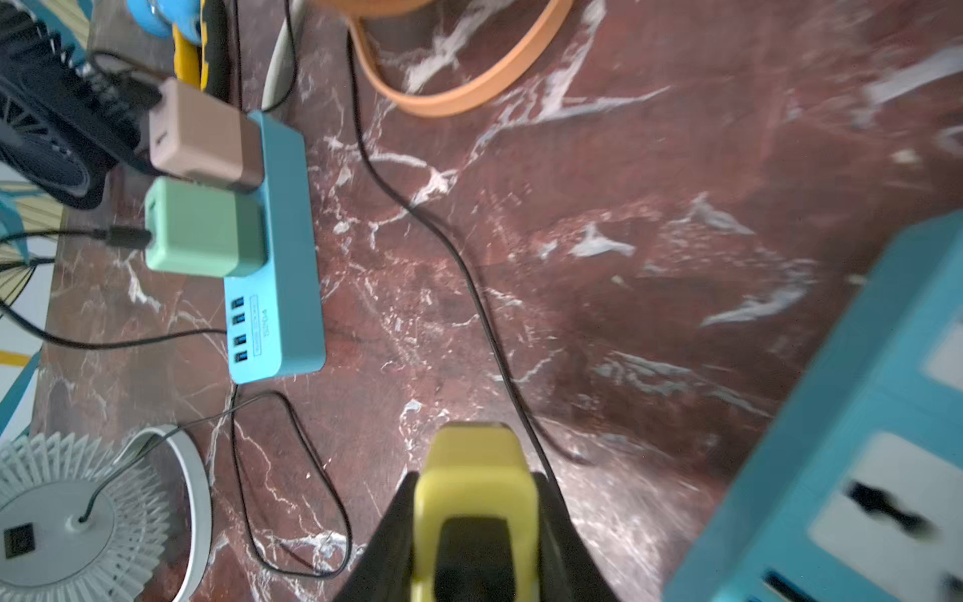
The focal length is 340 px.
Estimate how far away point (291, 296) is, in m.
0.204
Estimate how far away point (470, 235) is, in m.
0.178
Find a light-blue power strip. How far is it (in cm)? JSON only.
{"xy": [272, 302], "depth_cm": 19.6}
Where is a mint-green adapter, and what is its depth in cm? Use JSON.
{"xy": [205, 224], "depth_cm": 17.6}
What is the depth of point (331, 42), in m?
0.235
